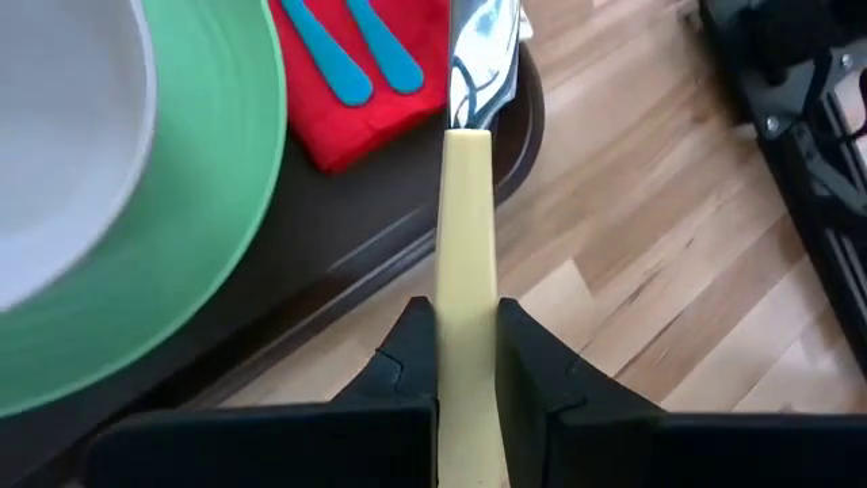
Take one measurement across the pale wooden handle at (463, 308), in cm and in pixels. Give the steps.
Physical span: about 1.3 cm
Edge pixels: (436, 309), (495, 308)
Span in the image = sqrt((495 - 436)^2 + (309 - 308)^2) = 59 px
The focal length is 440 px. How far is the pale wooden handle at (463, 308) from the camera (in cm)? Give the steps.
Depth = focal length * physical span / span in the image = 440 * 1.3 / 59 = 9.7 cm
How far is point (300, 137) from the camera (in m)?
0.223
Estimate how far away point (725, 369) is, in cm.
34.5
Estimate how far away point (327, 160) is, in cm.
22.5
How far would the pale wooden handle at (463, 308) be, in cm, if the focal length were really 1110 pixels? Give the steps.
Depth = focal length * physical span / span in the image = 1110 * 1.3 / 59 = 24.5 cm
